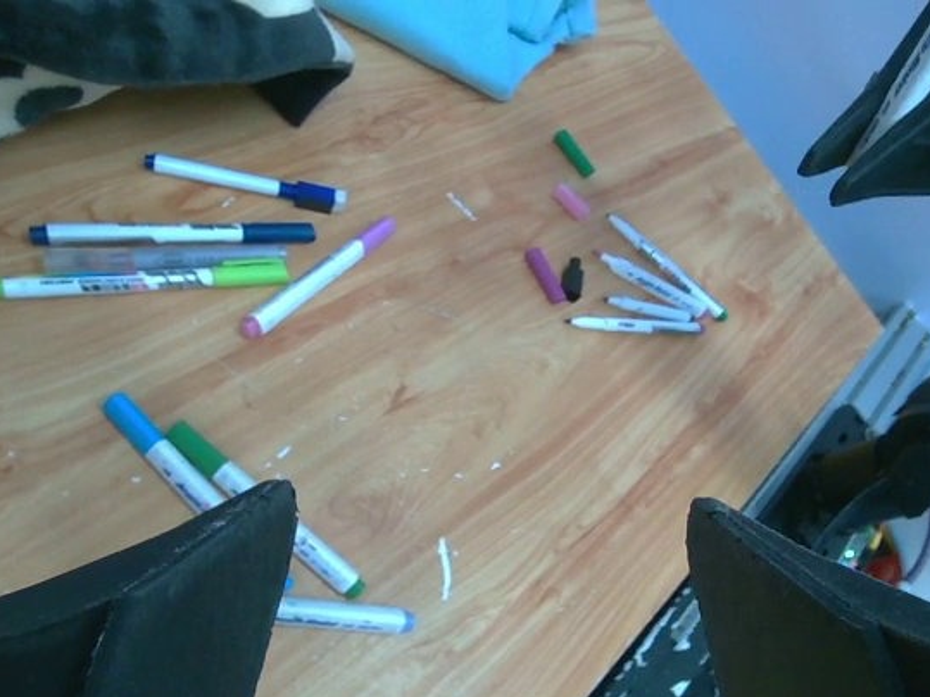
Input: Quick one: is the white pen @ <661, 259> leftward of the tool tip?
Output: No
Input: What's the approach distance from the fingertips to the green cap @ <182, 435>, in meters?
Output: 0.118 meters
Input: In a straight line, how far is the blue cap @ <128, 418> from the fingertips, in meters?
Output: 0.237 meters
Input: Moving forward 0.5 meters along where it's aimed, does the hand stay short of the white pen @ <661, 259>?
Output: No
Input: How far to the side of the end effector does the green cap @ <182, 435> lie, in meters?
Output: Left by 0.152 meters
